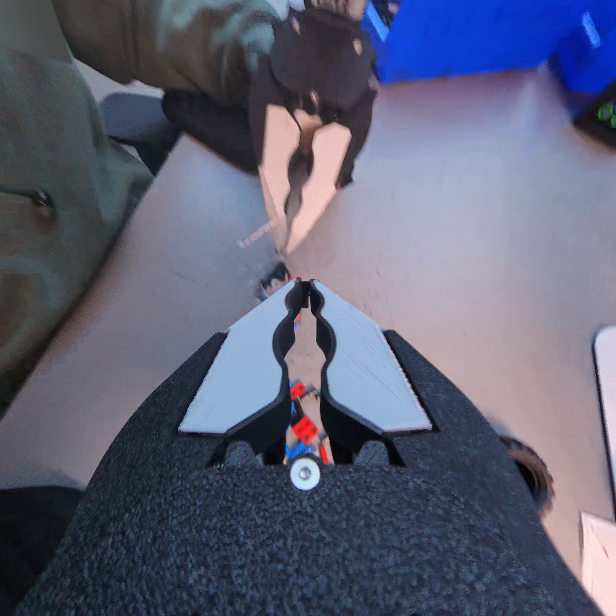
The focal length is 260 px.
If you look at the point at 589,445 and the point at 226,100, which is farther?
the point at 226,100

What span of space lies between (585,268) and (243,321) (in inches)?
15.04

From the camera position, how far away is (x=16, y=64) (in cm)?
19.0

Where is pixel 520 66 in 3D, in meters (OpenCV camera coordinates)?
(0.320, -0.363, 0.389)

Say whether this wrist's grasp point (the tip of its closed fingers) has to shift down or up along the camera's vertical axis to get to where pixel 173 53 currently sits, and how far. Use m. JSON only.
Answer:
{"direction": "up", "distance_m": 0.255}

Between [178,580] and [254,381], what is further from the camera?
[254,381]

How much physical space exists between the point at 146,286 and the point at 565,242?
1.492 feet

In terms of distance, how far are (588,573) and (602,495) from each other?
5.8cm

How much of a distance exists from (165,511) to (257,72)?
24.7cm

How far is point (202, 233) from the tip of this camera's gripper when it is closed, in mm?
172

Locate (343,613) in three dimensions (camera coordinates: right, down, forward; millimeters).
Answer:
(5, 43, 37)

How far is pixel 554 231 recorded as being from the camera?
29.9cm

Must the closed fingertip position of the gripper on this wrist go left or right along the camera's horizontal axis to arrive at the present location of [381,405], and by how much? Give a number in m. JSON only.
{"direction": "right", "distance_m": 0.020}

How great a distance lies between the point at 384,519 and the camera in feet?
0.150

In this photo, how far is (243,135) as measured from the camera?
0.291m

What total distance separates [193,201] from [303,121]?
147 millimetres

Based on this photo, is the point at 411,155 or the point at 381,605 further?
the point at 411,155

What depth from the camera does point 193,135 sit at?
306mm

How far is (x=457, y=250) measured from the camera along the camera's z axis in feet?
0.928

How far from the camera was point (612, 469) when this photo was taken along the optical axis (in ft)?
0.713

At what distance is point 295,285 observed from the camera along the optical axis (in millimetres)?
125

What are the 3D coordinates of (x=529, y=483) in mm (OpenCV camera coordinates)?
(170, 135, 199)

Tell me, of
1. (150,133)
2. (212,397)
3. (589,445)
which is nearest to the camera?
(212,397)

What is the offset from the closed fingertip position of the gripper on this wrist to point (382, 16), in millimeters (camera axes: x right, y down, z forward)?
(116, -439, 250)

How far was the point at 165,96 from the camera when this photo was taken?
1.019 ft

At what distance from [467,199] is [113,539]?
0.384m

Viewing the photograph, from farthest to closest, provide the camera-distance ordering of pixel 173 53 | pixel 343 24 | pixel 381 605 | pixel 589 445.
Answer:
pixel 173 53
pixel 589 445
pixel 343 24
pixel 381 605
